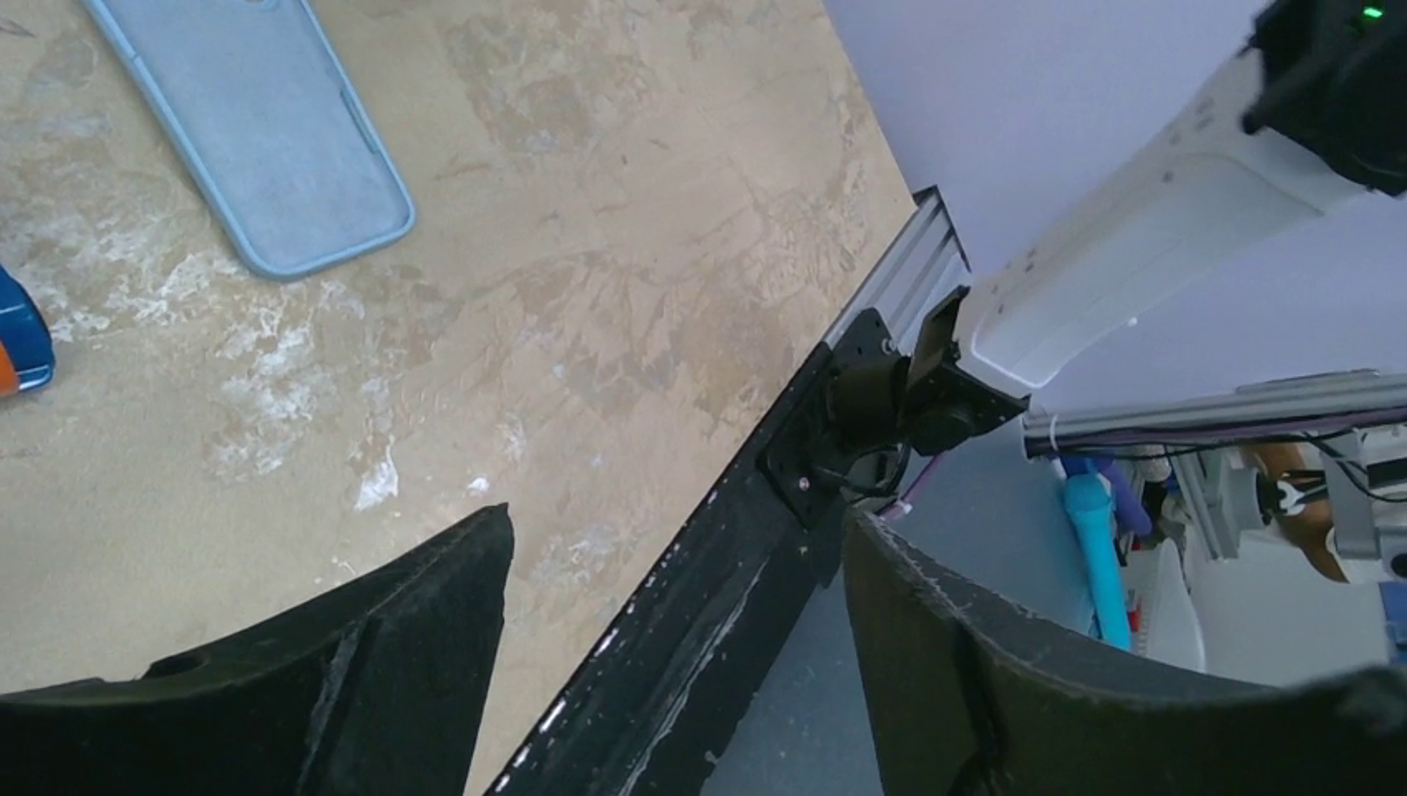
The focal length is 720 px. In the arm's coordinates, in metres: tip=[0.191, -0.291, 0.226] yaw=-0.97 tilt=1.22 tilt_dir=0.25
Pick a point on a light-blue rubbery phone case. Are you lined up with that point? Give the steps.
Light-blue rubbery phone case: at (231, 62)
Where the gripper would land if it went straight down: (342, 544)
Offset right in the picture ≈ -0.069 m
Offset up in the picture ≈ 0.191 m
Picture right, in the arm's axes = (cos(yaw), sin(yaw)) = (cos(-0.97), sin(-0.97)) = (0.565, -0.825)
Picture up, in the arm's axes = (-sin(yaw), cos(yaw)) = (0.825, 0.565)
Move = offset right * picture right + offset up * picture up = -0.069 * (0.565, -0.825) + 0.191 * (0.825, 0.565) = (0.119, 0.165) m
Goal = tip + move = (0.191, -0.291) + (0.119, 0.165) = (0.310, -0.126) m
Length of the move = sqrt(0.119^2 + 0.165^2) = 0.203 m
Lined up (within 0.02 m)? 0.203 >= 0.02, so no
